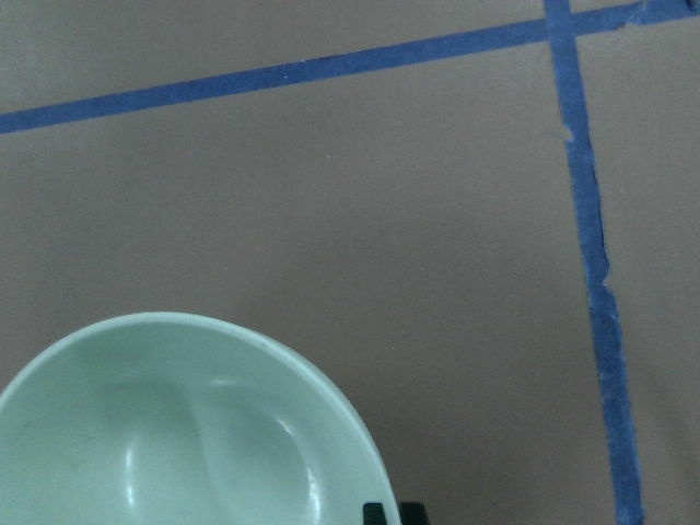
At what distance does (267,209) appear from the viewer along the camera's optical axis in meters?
0.21

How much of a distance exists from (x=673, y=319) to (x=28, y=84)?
29.6 centimetres

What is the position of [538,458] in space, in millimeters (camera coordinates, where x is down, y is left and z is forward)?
(72, -68, 183)

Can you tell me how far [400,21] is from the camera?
21.2cm

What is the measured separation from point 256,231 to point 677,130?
167mm

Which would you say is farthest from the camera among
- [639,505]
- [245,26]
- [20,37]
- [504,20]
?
[20,37]

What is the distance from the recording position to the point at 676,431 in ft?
0.58

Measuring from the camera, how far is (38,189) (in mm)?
233

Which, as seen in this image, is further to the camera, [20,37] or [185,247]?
[20,37]

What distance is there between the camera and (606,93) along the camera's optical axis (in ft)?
0.64

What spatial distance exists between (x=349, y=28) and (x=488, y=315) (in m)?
0.13

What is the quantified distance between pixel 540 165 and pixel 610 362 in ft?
0.25

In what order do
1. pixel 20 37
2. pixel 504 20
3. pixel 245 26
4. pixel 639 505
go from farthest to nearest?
pixel 20 37
pixel 245 26
pixel 504 20
pixel 639 505

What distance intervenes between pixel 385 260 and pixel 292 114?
0.07 meters

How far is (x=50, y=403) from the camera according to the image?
0.18 metres

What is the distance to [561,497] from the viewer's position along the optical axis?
0.18 m

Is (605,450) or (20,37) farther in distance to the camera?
(20,37)

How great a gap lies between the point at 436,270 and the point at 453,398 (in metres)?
0.05

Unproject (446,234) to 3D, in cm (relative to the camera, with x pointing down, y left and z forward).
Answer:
(-1.0, -3.7, 19.8)

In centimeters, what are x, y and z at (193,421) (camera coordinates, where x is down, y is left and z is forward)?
(6.2, 6.1, 19.6)

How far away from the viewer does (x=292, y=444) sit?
0.628 feet

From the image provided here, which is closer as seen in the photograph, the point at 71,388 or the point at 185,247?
the point at 71,388

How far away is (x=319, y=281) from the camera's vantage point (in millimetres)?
205
